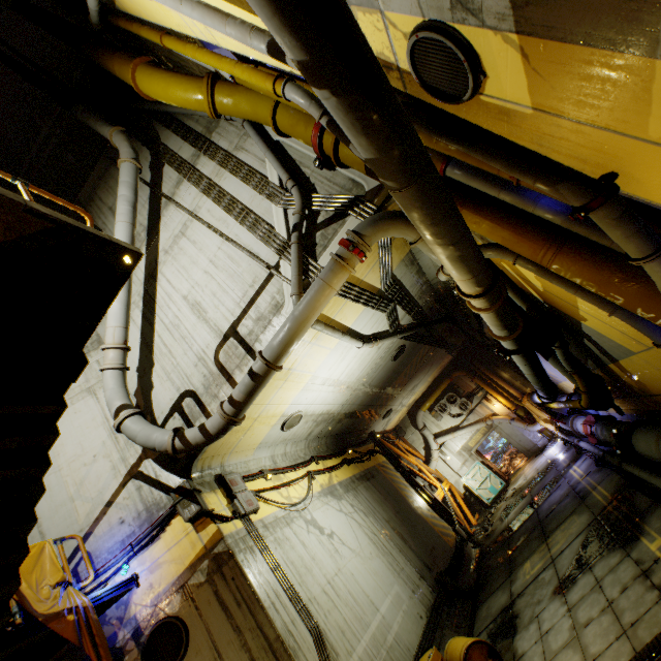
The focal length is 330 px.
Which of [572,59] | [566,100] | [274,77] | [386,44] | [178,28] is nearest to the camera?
[572,59]

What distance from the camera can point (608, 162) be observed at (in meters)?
2.93

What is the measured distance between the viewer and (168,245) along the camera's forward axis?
998 cm

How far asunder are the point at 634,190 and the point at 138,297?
1121cm

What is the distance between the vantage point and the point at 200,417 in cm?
802

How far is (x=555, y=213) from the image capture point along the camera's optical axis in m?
4.24

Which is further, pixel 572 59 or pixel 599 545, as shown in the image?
pixel 599 545

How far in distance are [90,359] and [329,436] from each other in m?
9.19

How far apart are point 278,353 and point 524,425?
18286 millimetres

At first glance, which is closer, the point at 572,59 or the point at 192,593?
the point at 572,59

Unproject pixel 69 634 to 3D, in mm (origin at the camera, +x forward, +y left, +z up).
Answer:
(5422, 4278, -4990)

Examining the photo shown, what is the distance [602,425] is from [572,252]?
7.90 metres

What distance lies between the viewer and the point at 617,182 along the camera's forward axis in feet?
10.0

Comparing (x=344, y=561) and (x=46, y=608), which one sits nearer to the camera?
(x=46, y=608)

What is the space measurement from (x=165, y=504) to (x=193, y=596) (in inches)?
77.3

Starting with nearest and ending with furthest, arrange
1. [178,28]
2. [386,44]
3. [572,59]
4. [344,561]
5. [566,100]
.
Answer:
1. [572,59]
2. [566,100]
3. [386,44]
4. [178,28]
5. [344,561]

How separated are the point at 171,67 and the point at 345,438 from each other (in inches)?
631

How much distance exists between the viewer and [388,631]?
26.0 feet

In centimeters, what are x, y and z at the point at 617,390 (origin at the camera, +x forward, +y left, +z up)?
(923, -800, -169)

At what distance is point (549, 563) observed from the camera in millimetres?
8102

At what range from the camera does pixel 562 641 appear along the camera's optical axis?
18.5ft

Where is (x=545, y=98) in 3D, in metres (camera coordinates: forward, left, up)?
(2.79, -1.82, 1.96)

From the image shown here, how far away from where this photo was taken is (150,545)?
7117mm
